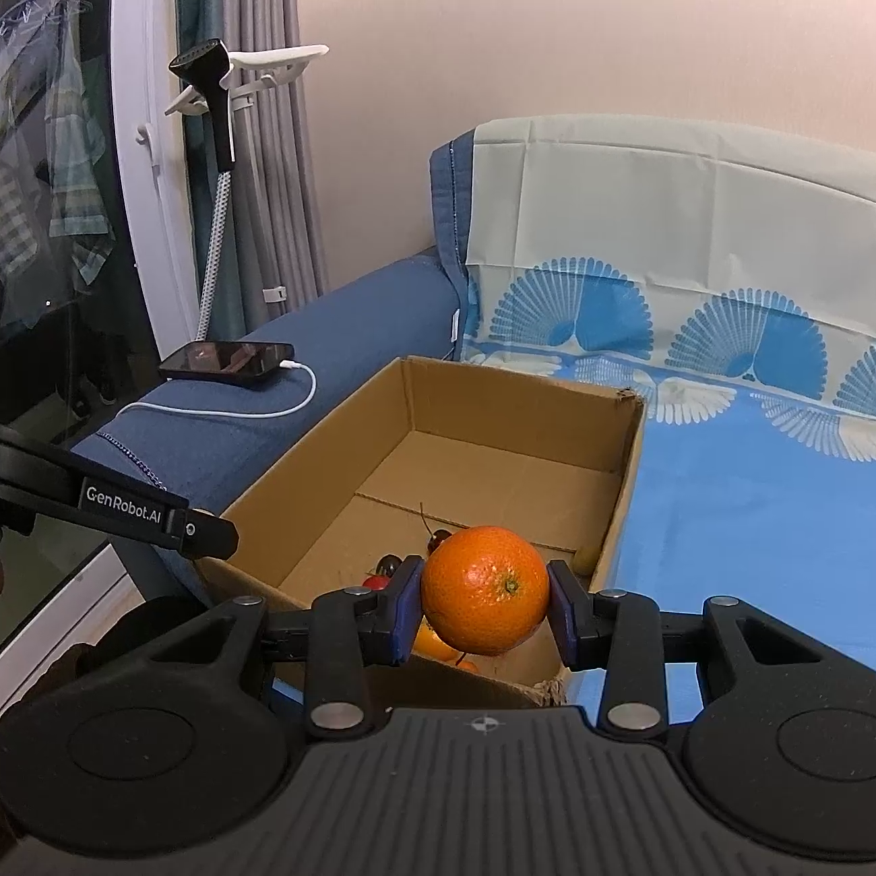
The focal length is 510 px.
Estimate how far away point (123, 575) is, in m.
0.990
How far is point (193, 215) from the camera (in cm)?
85.6
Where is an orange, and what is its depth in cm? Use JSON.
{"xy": [485, 588], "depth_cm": 12.0}
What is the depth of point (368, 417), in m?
0.532
